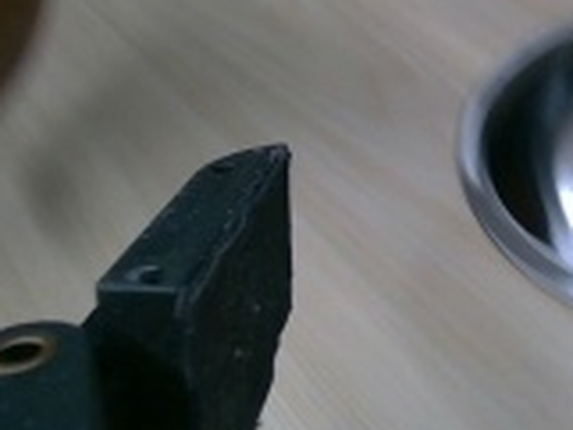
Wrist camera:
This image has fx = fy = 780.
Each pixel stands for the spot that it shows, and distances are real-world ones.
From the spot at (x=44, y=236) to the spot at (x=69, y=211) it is 1.2 cm.
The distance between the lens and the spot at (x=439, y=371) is 21.4 cm.
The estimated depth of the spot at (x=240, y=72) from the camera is 31.9 cm.
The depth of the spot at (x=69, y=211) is 29.1 cm.
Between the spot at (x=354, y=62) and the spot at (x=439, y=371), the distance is 14.0 cm.
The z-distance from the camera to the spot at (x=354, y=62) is 30.6 cm.
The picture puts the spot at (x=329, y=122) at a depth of 28.7 cm.
